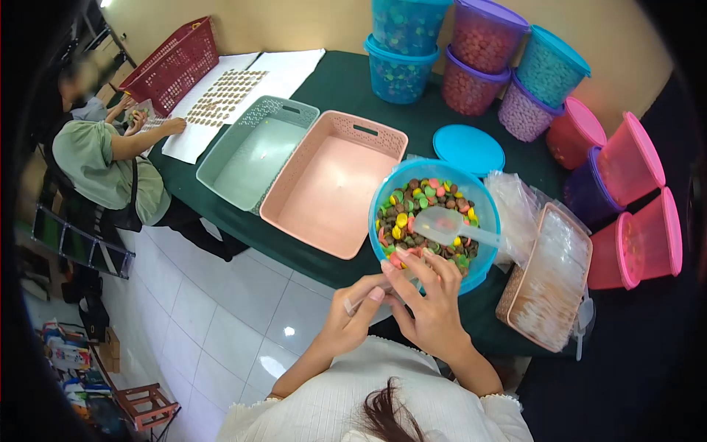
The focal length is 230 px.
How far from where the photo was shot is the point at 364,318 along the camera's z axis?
0.211 metres

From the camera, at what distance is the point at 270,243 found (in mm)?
512

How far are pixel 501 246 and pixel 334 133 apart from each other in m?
0.497

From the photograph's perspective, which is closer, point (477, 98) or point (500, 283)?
point (500, 283)

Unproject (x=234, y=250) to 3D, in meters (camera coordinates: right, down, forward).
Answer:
(-0.759, 0.220, 1.220)

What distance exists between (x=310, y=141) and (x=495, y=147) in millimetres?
489

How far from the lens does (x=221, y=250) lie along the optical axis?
1.167m

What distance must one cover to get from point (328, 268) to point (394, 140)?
1.114 feet

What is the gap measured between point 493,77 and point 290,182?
0.613 meters

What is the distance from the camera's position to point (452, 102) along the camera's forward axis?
0.599 m

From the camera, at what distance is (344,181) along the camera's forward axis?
1.771 ft

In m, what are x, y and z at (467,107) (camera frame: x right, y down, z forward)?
(0.329, -0.322, 0.575)

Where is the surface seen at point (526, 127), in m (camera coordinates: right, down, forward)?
(0.517, -0.266, 0.519)

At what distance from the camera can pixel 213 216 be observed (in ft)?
1.744

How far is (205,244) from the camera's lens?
1.066 metres

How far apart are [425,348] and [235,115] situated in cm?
85.2

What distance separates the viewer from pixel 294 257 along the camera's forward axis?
1.635 feet

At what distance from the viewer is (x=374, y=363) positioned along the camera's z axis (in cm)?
27.6

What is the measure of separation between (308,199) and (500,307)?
1.697ft
